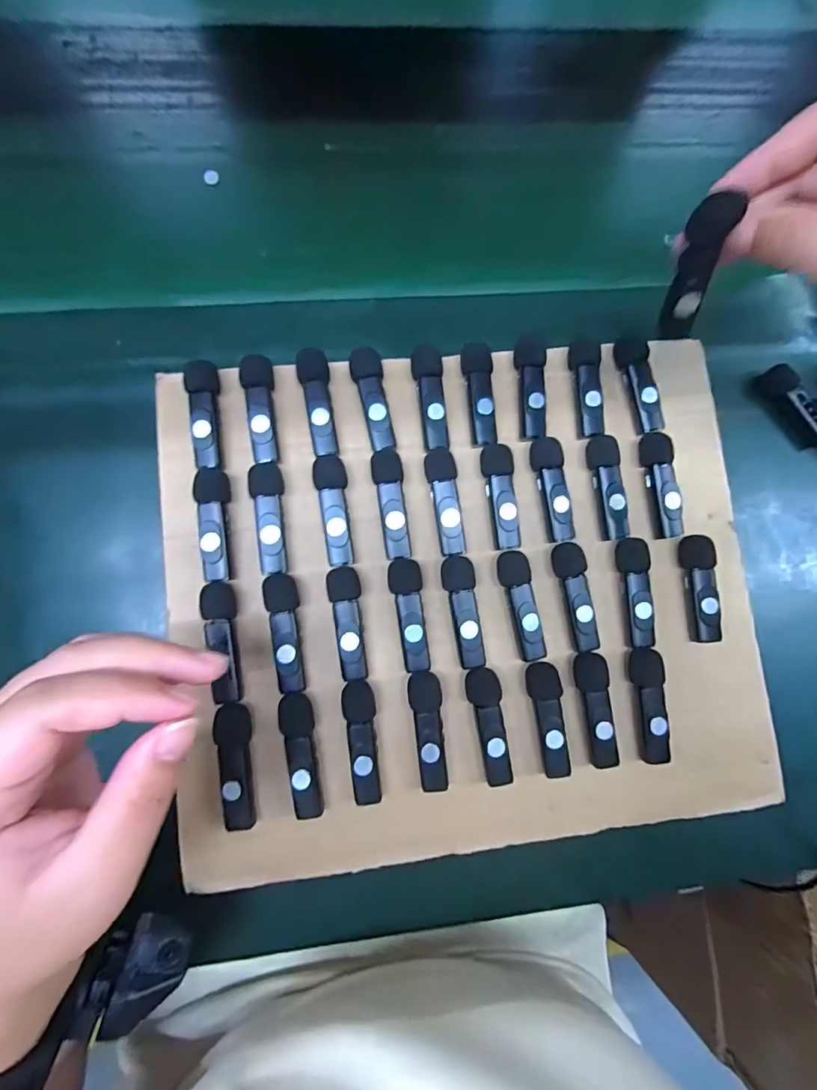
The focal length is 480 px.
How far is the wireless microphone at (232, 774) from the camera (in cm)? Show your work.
Opposite edges: (231, 702), (237, 831)
Physical size parallel to the image plane ≈ 7.0 cm
Size in the image = √((237 - 231)² + (831 - 702)²) = 129 px
Depth = focal length · physical size / size in the image = 480 · 7.0 / 129 = 26.0 cm
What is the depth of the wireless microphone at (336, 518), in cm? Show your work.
Opposite edges: (326, 455), (346, 565)
Physical size parallel to the image plane ≈ 6.6 cm
Size in the image = √((346 - 326)² + (565 - 455)²) = 112 px
Depth = focal length · physical size / size in the image = 480 · 6.6 / 112 = 28.3 cm
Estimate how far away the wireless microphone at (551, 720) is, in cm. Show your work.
Opposite edges: (537, 662), (563, 777)
Physical size parallel to the image plane ≈ 6.9 cm
Size in the image = √((563 - 537)² + (777 - 662)²) = 118 px
Depth = focal length · physical size / size in the image = 480 · 6.9 / 118 = 28.1 cm
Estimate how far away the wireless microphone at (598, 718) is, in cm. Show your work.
Opposite edges: (587, 652), (606, 768)
Physical size parallel to the image plane ≈ 6.8 cm
Size in the image = √((606 - 587)² + (768 - 652)²) = 118 px
Depth = focal length · physical size / size in the image = 480 · 6.8 / 118 = 27.7 cm
